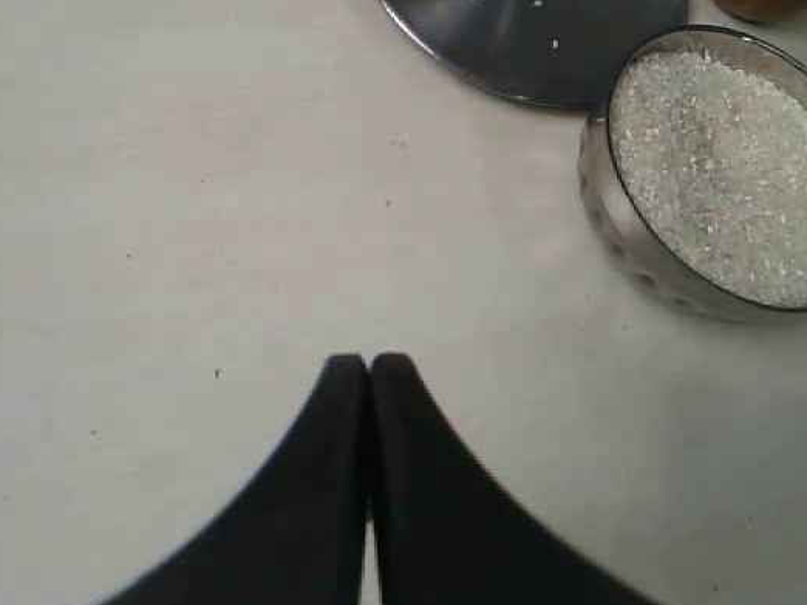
How far does the bowl at (642,252) sit to either side of the jaws in cm? right by 11.7
How far must you still advance to be level with the bowl at (642,252) in cm? Leave out the unit. 19.2
